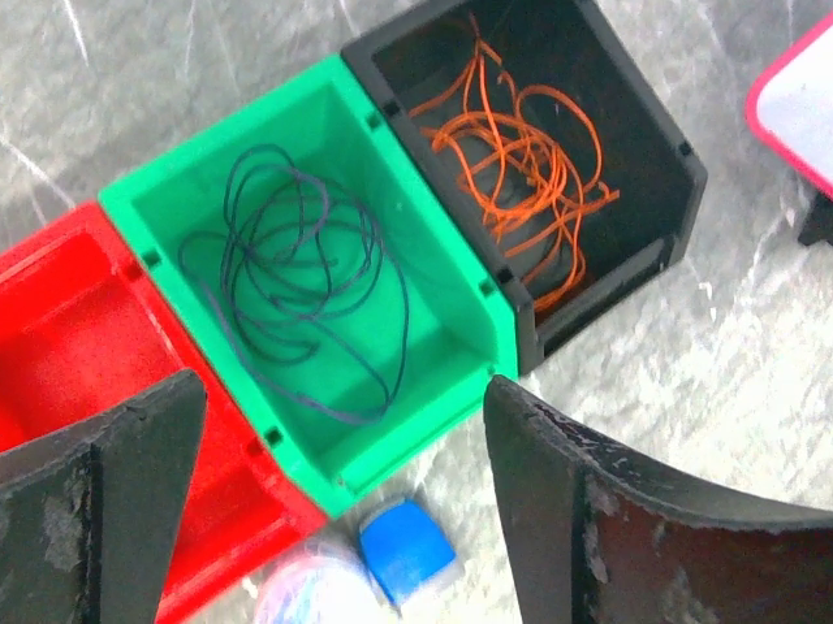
To get the red bin near (51, 334) out of the picture by the longest sideways route, do I slide it left or right? Right
To push the red bin near (51, 334) off the farther of the photo's left and right edges, which side of it do I poke, left or right? Left
